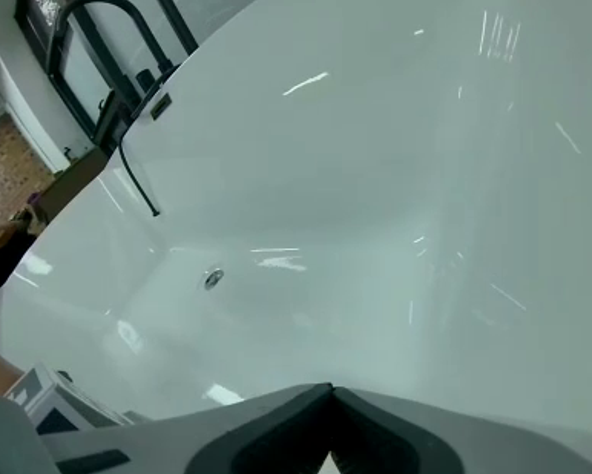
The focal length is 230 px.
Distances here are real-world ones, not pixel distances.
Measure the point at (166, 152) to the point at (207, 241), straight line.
0.275m
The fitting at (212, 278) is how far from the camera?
0.586m
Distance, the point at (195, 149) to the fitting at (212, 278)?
0.311m
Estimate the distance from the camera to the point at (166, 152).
0.590m
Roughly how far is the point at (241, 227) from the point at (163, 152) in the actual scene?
0.303m
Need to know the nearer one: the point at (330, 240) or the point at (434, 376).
the point at (434, 376)
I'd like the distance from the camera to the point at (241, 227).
0.592m
